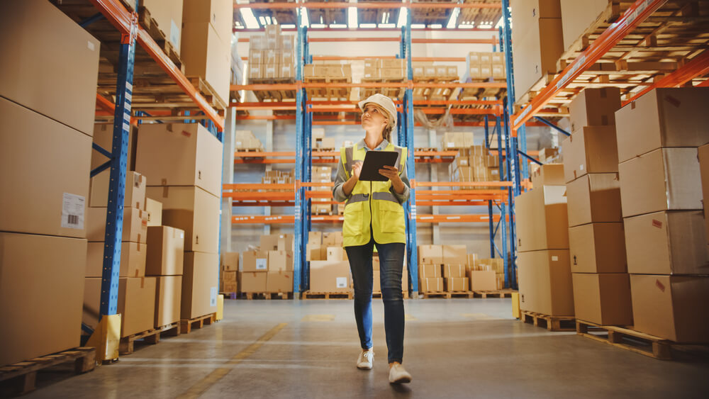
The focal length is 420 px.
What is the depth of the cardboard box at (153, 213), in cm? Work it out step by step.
Edges: (148, 197), (148, 226)
True size ~ 28.6 cm
Size in the image = 226 - 197 = 29 px
Distance from the camera = focal length * true size / size in the image = 420 * 28.6 / 29 = 414.2 cm
